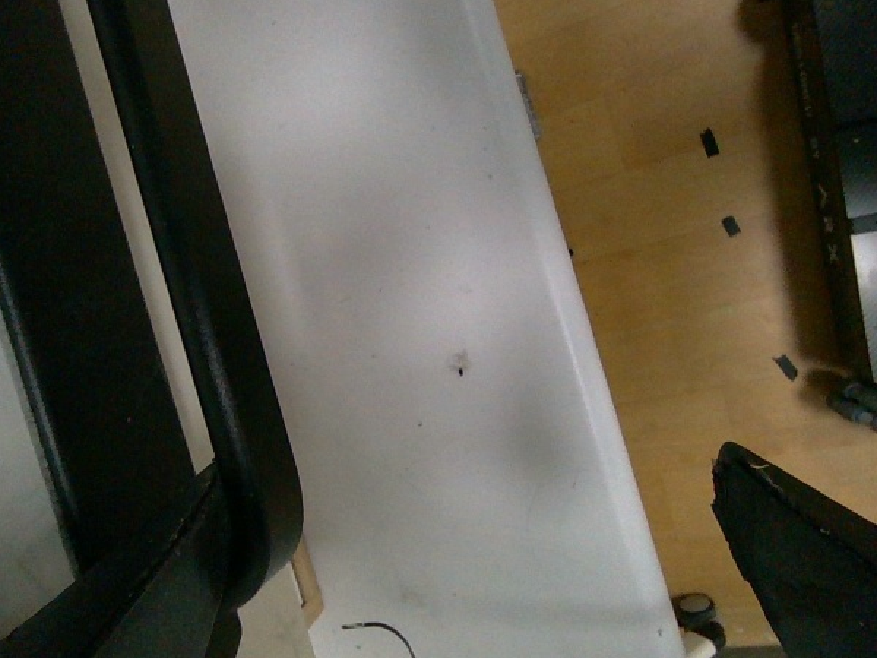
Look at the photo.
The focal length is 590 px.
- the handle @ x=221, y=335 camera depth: 89 millimetres
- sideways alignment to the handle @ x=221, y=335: 37 millimetres to the left
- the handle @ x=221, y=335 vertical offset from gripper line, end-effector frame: 24 millimetres up
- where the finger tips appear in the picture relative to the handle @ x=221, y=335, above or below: below
